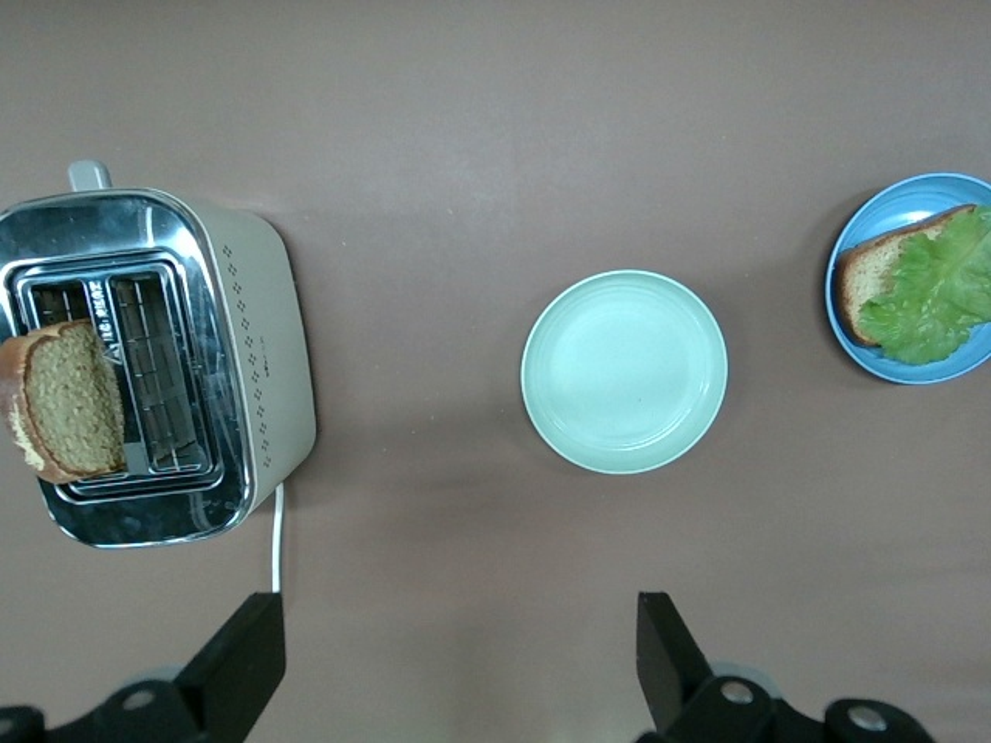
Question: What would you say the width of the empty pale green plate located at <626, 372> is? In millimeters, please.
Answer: The true width of the empty pale green plate located at <626, 372> is 200 mm.

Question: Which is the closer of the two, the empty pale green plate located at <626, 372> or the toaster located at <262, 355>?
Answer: In the depth comparison of the empty pale green plate located at <626, 372> and the toaster located at <262, 355>, the closer one is the toaster.

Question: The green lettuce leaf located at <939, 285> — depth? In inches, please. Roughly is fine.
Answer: The green lettuce leaf located at <939, 285> has a depth from the camera of 22 in.

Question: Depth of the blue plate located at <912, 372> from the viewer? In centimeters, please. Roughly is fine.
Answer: From the viewpoint of this photo, the blue plate located at <912, 372> is 59 cm away.

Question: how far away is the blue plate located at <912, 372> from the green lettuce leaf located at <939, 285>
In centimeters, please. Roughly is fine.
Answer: As the crow flies, the green lettuce leaf located at <939, 285> to the blue plate located at <912, 372> is 9 cm.

